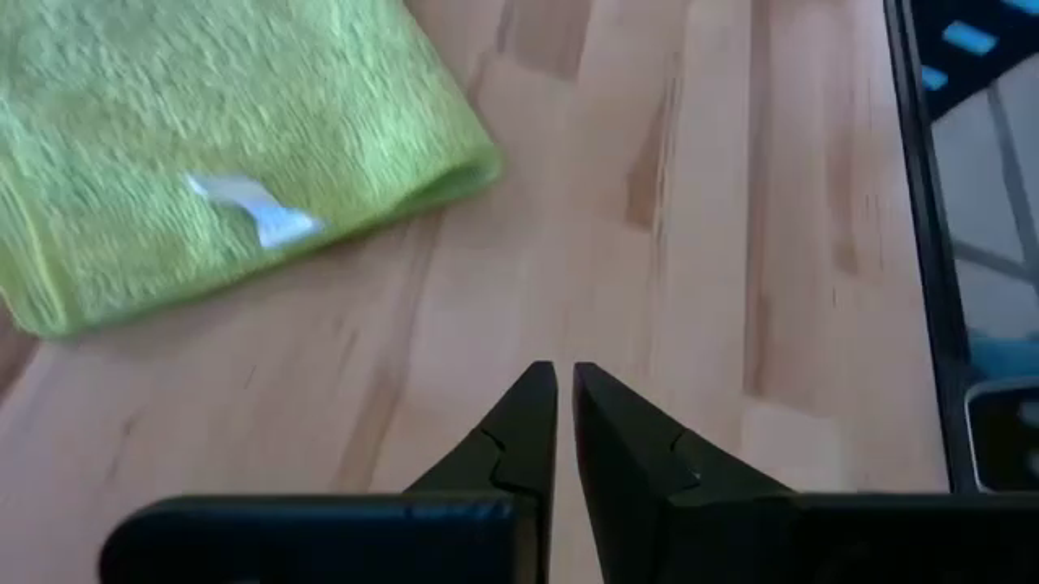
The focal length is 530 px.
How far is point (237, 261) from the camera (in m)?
0.17
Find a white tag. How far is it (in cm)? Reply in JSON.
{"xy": [286, 224], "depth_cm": 16.8}
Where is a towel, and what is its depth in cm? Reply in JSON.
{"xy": [289, 99], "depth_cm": 19.2}
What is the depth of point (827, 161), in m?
0.26
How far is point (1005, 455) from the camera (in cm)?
19.5
